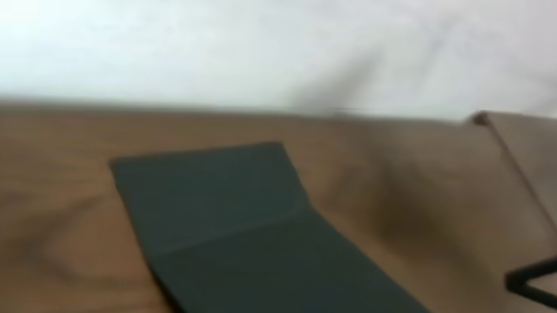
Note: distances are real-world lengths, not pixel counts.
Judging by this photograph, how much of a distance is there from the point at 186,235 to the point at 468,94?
0.66 meters

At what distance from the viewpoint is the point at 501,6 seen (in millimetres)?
568

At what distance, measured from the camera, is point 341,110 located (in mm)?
620

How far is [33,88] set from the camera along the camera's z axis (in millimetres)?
311

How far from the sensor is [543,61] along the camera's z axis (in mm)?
866

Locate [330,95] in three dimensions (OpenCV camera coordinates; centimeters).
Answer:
(6.1, -7.4, 56.5)

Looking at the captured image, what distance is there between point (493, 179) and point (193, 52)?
28.12 inches

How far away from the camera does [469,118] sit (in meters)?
0.99

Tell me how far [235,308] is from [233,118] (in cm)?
20.7

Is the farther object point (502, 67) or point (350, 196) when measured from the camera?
point (502, 67)

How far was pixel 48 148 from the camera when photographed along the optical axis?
0.934 ft

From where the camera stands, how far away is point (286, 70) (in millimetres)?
464

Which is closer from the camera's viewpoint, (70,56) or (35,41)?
(35,41)

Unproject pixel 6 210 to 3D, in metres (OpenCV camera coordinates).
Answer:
(-0.162, 0.032, 0.245)

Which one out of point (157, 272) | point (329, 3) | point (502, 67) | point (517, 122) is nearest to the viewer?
point (157, 272)

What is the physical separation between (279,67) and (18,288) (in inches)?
12.25

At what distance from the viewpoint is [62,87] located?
1.066ft

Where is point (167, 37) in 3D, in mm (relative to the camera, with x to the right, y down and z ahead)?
(-85, -90, 337)

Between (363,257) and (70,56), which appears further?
(363,257)

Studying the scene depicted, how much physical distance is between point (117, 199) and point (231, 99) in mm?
193

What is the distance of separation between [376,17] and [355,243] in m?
0.23

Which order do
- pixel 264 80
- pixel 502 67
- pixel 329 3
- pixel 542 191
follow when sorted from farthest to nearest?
pixel 542 191, pixel 502 67, pixel 264 80, pixel 329 3

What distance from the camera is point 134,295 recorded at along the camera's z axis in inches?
10.80
